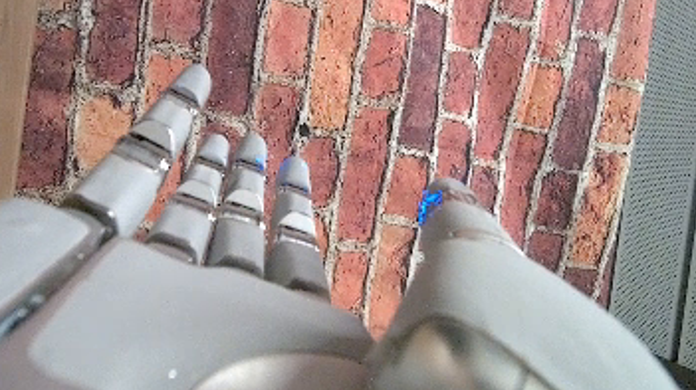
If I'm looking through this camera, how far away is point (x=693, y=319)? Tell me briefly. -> From the lens, point (x=693, y=319) is about 4.4 ft away.
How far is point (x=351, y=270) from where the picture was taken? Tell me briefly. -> The z-distance from the camera to point (x=351, y=270) is 2.1 ft.
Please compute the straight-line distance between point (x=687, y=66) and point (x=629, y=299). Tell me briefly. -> The distance of point (x=687, y=66) from point (x=629, y=299) is about 2.1 ft.
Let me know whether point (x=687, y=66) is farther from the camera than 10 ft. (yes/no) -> No.
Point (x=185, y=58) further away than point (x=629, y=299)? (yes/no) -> No.
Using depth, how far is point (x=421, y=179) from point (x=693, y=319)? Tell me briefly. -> In the real scene, point (x=421, y=179) and point (x=693, y=319) are separated by 3.5 ft, point to point.
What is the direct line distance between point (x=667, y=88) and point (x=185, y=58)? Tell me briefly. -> The Euclidean distance from point (x=667, y=88) to point (x=185, y=58) measures 4.7 ft.
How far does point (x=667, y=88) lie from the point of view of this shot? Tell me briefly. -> From where the picture was taken, point (x=667, y=88) is about 4.6 ft away.
